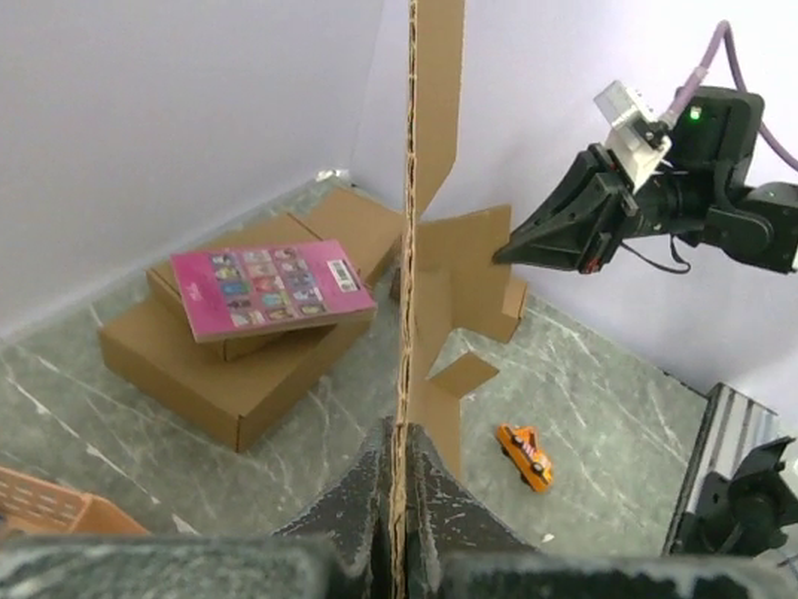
Estimate the actual length of the pink booklet. Roughly is fine.

193 millimeters.

Can you estimate how far the box at column 369, row 239 is from the small orange toy at column 518, row 440? Roughly is fine.

366 millimeters.

Please tell me the depth of the box at column 369, row 239 as seen from the camera. Roughly is fine.

848 millimeters.

